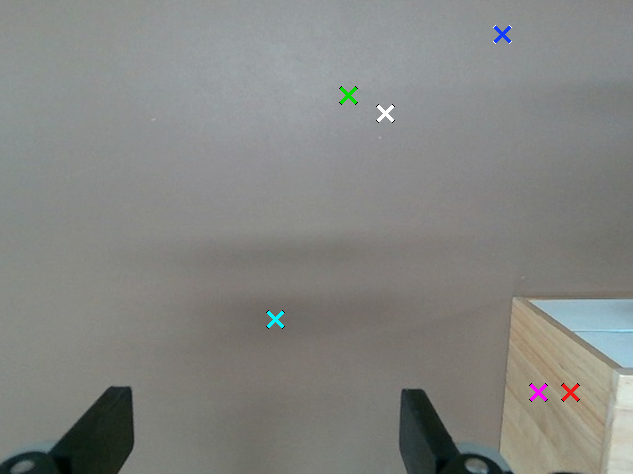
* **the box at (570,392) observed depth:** 0.47 meters
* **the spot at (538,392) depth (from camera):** 0.53 meters
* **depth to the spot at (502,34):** 0.53 meters
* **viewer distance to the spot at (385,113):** 0.54 meters
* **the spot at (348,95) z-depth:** 0.54 meters
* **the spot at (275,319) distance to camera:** 0.59 meters
